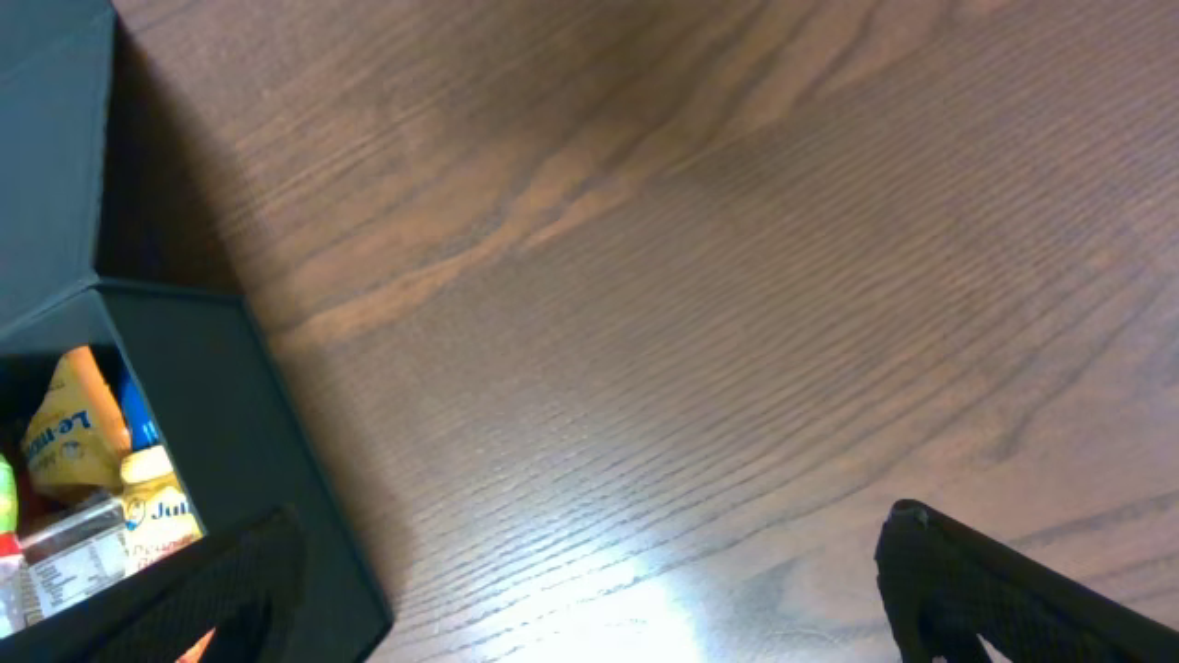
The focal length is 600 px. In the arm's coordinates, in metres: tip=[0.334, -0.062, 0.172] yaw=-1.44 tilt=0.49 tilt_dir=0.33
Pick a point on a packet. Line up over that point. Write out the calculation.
Packet: pixel (76, 444)
Where the gripper would land: (627, 424)
Offset right in the picture ≈ -0.234 m
Offset up in the picture ≈ -0.009 m
Picture right, in the arm's axes = (cos(yaw), sin(yaw)) = (cos(-1.44), sin(-1.44)) = (0.130, -0.991)
Picture up, in the arm's axes = (-sin(yaw), cos(yaw)) = (0.991, 0.130)
Move = offset right · picture right + offset up · picture up = -0.234 · (0.130, -0.991) + (-0.009) · (0.991, 0.130) = (-0.039, 0.231) m
Goal = tip + move = (0.334, -0.062) + (-0.039, 0.231) = (0.295, 0.169) m
Distance to move = √((-0.039)² + 0.231²) = 0.234 m
Lined up to begin with (within 0.02 m)? 0.234 ≥ 0.02, so no
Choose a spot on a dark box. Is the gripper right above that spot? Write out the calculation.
Dark box: pixel (181, 334)
Where the gripper would land: (627, 424)
Offset right in the picture ≈ -0.185 m
Offset up in the picture ≈ 0.038 m
Picture right, in the arm's axes = (cos(yaw), sin(yaw)) = (cos(-1.44), sin(-1.44)) = (0.130, -0.991)
Picture up, in the arm's axes = (-sin(yaw), cos(yaw)) = (0.991, 0.130)
Move = offset right · picture right + offset up · picture up = -0.185 · (0.130, -0.991) + 0.038 · (0.991, 0.130) = (0.014, 0.188) m
Goal = tip + move = (0.334, -0.062) + (0.014, 0.188) = (0.348, 0.126) m
Distance to move = √(0.014² + 0.188²) = 0.189 m
Lined up (within 0.02 m)? 0.189 ≥ 0.02, so no
